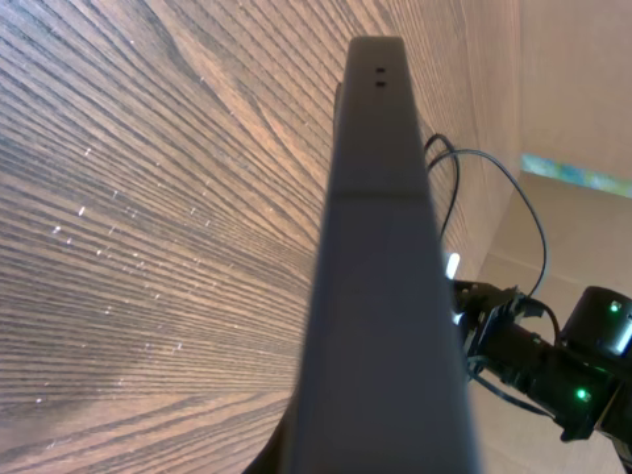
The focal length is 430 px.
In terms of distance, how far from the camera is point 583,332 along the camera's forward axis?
1.237 feet

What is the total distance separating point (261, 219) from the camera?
25.7cm

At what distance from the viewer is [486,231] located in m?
0.852

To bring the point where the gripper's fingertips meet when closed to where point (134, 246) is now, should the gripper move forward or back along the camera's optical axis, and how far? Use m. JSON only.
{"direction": "forward", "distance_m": 0.097}

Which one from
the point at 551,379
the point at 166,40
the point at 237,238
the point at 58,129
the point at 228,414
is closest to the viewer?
the point at 58,129

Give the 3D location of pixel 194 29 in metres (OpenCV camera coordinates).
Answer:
(-0.050, -0.086, 0.180)

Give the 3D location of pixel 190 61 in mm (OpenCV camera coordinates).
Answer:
(-53, -74, 184)

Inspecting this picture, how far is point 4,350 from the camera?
16.2 centimetres

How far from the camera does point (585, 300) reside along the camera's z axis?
1.288 ft

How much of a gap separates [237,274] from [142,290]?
0.205ft

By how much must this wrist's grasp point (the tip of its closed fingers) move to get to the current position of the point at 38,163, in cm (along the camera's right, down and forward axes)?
(-9.9, -5.9, 5.5)

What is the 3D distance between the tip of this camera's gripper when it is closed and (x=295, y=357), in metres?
0.264

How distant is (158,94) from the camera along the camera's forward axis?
17.7 cm

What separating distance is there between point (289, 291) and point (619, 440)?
0.832 ft

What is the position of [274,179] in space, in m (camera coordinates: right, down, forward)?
(-0.024, -0.034, 0.254)

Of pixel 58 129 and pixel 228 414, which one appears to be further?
pixel 228 414

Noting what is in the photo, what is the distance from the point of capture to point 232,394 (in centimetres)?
29.2

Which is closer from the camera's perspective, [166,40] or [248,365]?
[166,40]

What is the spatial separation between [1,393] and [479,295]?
403 mm

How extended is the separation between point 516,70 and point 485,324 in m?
0.431

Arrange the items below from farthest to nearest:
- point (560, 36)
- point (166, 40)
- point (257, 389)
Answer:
point (560, 36), point (257, 389), point (166, 40)

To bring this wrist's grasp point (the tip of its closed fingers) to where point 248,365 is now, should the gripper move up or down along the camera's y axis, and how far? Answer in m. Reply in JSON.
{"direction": "down", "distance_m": 0.055}

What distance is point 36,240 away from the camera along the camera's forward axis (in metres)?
0.158

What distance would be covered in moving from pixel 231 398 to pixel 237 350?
38 mm

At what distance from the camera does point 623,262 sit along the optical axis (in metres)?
0.838

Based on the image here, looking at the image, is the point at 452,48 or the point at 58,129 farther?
the point at 452,48
